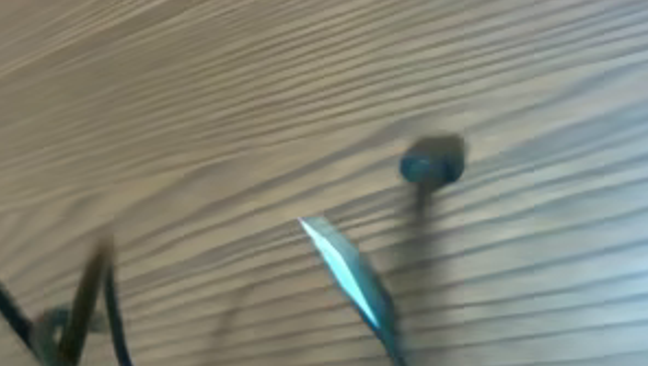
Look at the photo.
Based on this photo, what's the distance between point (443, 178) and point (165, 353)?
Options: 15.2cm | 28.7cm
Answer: 15.2cm
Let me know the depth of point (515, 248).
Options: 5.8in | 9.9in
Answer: 9.9in
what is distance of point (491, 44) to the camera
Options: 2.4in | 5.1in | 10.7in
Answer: 10.7in
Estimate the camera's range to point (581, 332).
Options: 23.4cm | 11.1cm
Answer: 23.4cm
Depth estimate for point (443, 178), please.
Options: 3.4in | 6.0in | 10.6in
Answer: 10.6in
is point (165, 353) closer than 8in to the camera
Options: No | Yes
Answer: No
